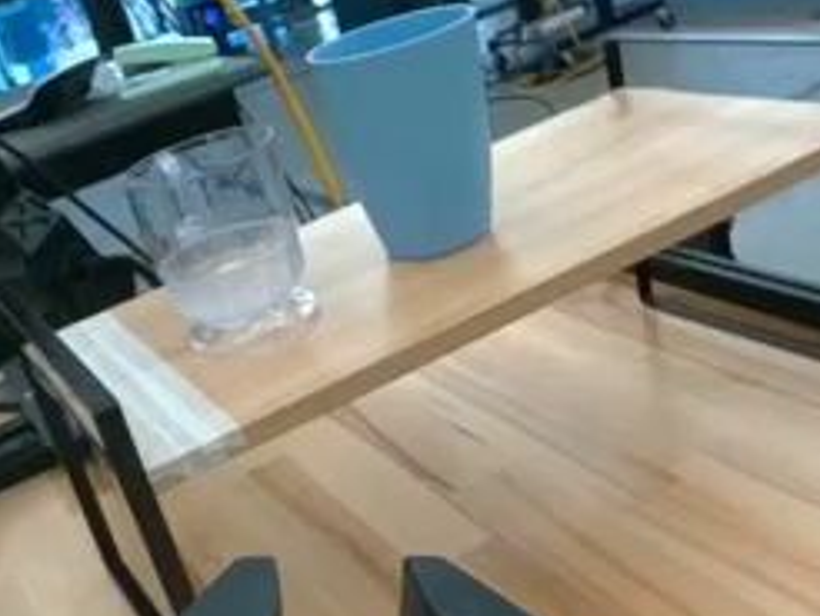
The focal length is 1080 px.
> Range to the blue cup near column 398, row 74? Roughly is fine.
Estimated at 47 cm.
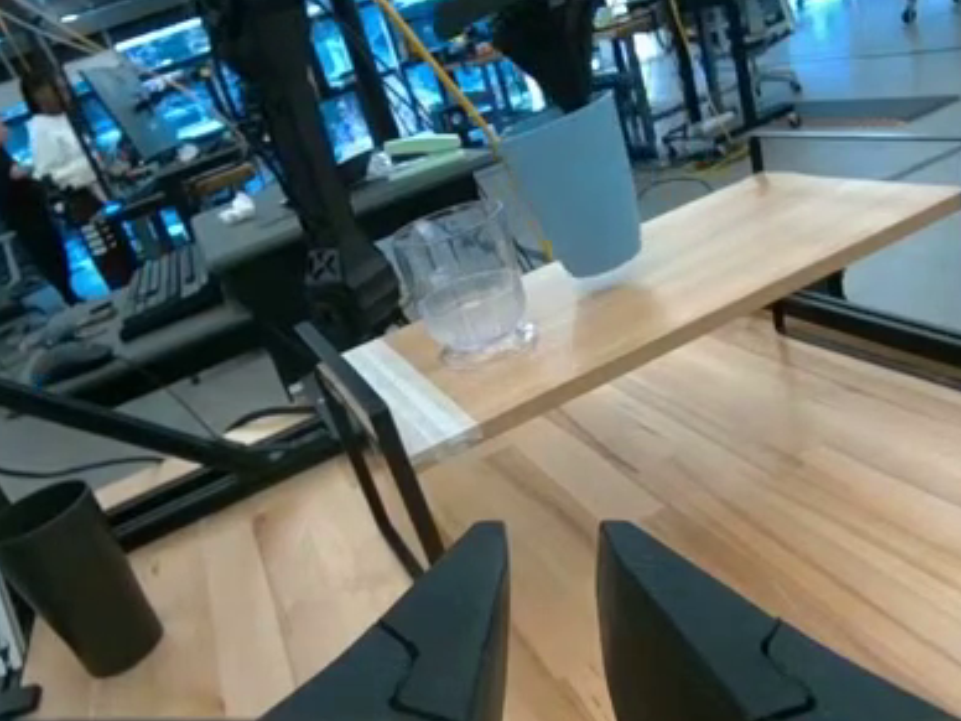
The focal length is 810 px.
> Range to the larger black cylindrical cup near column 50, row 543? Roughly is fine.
Estimated at 53 cm.
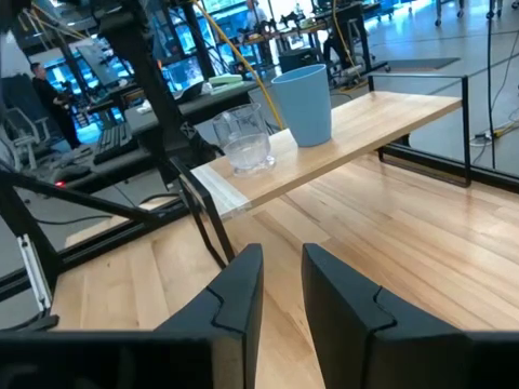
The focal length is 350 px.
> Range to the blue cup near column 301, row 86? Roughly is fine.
Estimated at 47 cm.
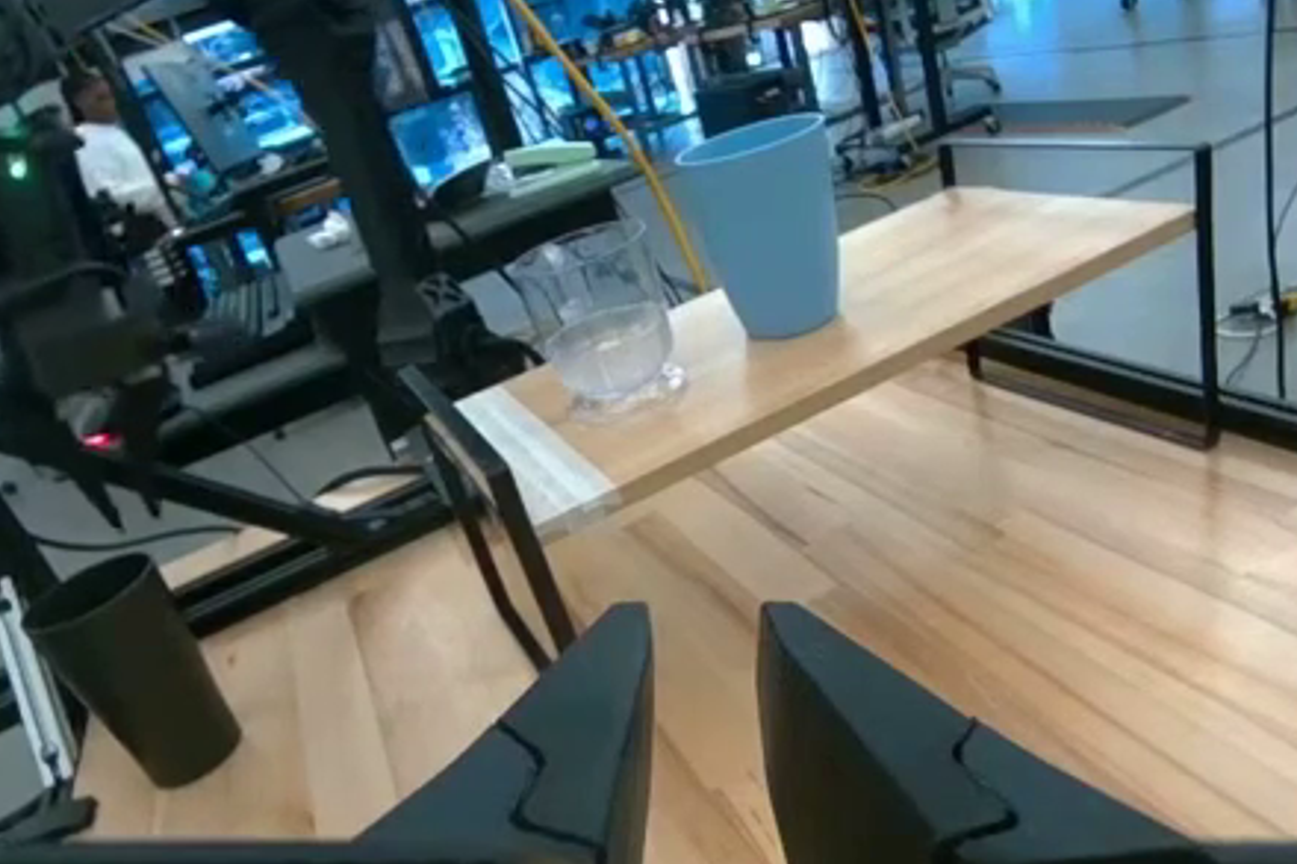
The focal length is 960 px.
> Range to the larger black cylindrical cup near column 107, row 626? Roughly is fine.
Estimated at 53 cm.
